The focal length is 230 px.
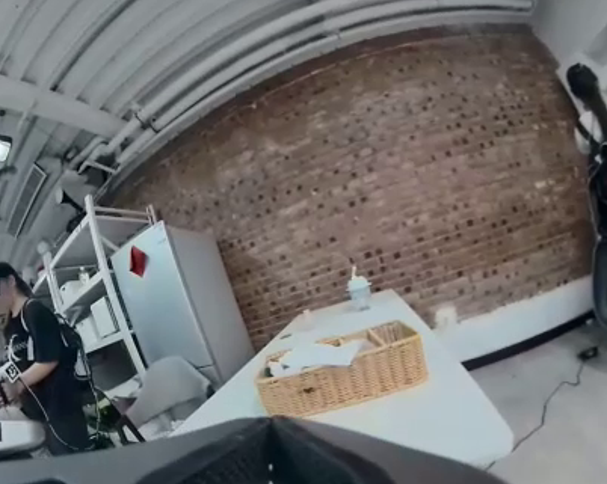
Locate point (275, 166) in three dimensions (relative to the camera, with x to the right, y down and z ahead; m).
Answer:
(-0.191, -0.545, 1.658)

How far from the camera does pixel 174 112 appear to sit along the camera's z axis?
1.58 m

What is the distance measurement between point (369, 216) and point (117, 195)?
2401mm

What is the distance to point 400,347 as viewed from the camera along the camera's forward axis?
13.24 inches

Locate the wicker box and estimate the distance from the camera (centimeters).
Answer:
(340, 371), 33.5 centimeters

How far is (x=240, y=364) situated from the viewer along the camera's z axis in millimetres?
1280

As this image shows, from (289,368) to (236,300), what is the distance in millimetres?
1383

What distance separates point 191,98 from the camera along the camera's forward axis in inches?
61.18

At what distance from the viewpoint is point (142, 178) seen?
6.286 feet

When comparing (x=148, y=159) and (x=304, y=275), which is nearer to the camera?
(x=304, y=275)

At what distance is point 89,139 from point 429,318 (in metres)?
3.19

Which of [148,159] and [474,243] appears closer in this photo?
[474,243]

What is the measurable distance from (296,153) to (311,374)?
1553mm

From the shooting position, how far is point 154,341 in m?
1.08

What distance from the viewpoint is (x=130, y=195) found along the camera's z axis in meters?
1.94

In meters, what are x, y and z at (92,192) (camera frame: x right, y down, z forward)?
(-2.071, -0.643, 1.809)

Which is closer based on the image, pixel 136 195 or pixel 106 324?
pixel 106 324

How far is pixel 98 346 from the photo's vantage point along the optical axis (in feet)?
3.70
